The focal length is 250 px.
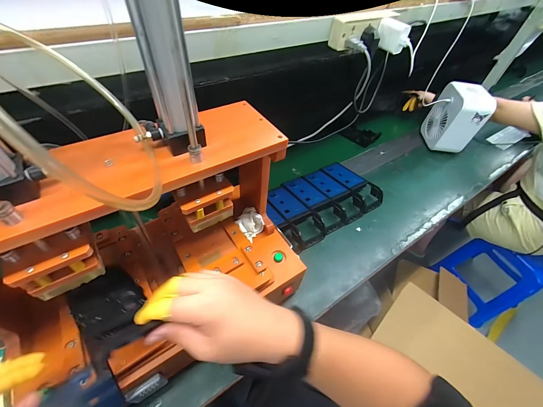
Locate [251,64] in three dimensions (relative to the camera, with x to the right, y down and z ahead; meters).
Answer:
(-0.112, -0.773, 1.391)

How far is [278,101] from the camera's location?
1.560 meters

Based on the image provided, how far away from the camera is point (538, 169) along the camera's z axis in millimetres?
1091

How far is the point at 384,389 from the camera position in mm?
293

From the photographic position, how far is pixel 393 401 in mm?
286

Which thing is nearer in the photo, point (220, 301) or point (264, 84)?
point (220, 301)

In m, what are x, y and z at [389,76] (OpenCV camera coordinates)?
(0.539, -0.581, 1.141)

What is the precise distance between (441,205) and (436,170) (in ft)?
0.646

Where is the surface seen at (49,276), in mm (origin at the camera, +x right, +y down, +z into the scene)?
(-244, 81, 275)

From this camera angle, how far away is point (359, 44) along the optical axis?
0.499 meters

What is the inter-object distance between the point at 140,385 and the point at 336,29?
71.1 cm

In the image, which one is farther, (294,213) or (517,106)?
(517,106)

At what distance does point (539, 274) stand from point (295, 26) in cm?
152.1

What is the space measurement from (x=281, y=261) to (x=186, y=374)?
0.270 meters

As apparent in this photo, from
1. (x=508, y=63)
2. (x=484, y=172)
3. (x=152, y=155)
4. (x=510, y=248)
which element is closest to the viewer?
(x=152, y=155)

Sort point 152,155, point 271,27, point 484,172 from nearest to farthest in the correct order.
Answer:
point 152,155 → point 271,27 → point 484,172

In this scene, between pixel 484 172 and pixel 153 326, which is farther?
pixel 484 172

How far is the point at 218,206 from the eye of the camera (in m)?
0.355

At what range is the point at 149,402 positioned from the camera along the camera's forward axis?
0.430 m

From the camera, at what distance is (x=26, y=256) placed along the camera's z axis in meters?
0.268

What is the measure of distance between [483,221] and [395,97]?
2.415 feet

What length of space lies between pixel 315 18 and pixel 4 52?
45.2 cm

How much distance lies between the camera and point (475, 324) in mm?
1361
